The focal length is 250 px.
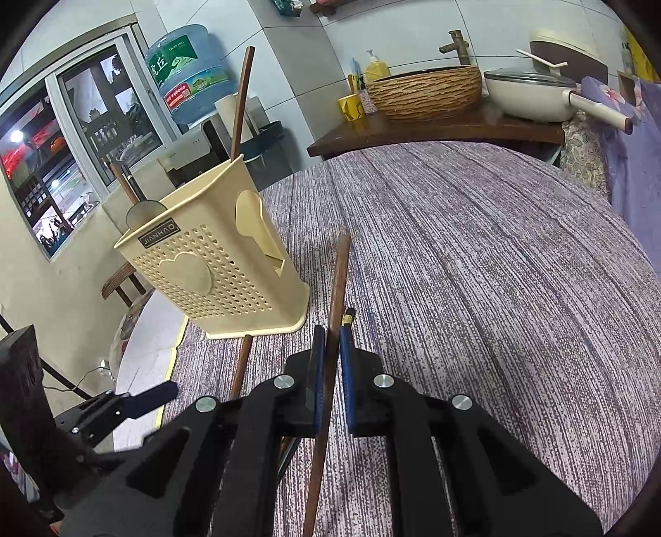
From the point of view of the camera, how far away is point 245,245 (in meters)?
0.17

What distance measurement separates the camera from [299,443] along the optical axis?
0.15 m

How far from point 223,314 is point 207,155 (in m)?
0.69

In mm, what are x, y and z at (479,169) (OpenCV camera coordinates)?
(231, -151, 326)

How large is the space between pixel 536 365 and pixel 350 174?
42.9cm

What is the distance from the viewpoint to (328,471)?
0.431ft

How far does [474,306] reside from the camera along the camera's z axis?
0.602ft

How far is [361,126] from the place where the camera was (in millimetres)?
754

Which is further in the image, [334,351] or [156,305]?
[156,305]

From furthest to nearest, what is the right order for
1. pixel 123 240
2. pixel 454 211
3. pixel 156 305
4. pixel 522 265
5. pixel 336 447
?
1. pixel 156 305
2. pixel 454 211
3. pixel 522 265
4. pixel 123 240
5. pixel 336 447

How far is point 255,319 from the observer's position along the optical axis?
9.09 inches

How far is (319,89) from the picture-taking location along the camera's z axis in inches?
31.47

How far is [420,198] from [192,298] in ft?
0.99

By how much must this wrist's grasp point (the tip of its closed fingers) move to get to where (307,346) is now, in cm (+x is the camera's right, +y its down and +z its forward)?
(-2.1, 3.4, 8.9)

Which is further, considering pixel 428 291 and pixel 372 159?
pixel 372 159

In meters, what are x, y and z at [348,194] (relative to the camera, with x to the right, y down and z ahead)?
(0.028, -0.119, 0.402)

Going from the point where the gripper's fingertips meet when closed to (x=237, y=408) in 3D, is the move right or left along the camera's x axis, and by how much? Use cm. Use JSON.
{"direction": "left", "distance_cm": 3.2}

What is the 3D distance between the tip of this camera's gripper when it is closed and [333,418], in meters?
0.08

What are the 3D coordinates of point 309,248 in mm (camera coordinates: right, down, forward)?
(-28, -24, 327)

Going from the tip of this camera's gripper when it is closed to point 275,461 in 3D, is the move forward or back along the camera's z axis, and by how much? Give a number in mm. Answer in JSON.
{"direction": "back", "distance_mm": 78}

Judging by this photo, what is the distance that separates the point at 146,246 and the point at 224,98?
653 mm

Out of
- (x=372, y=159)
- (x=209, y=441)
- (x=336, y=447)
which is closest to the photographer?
(x=209, y=441)

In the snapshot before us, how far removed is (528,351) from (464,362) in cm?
5.2

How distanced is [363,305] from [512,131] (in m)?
0.58

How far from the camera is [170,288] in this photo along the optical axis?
0.683ft

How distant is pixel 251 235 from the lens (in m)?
0.18

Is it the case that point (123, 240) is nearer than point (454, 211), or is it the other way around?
point (123, 240)
